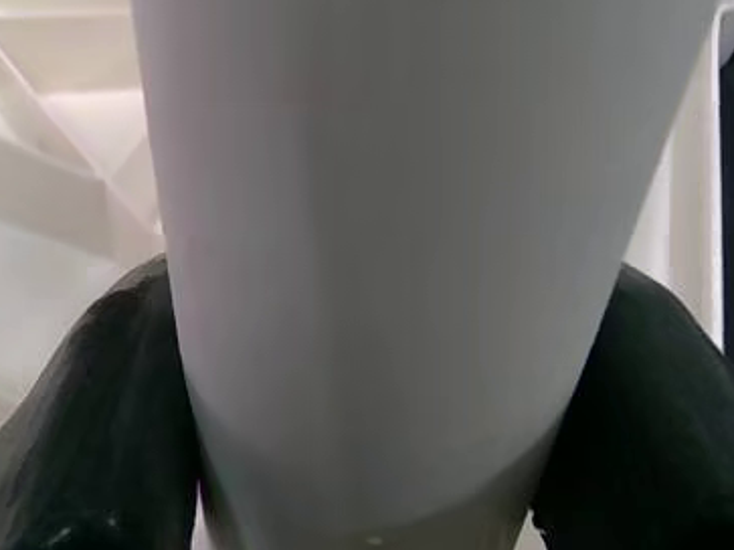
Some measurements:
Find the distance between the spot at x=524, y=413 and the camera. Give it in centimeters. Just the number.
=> 6.5
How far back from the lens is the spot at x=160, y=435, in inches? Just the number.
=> 2.4
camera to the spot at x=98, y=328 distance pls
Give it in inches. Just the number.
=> 2.7
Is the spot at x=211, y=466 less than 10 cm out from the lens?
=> Yes.
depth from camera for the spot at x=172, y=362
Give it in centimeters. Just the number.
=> 6.7
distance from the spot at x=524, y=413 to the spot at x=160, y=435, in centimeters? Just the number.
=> 2.8
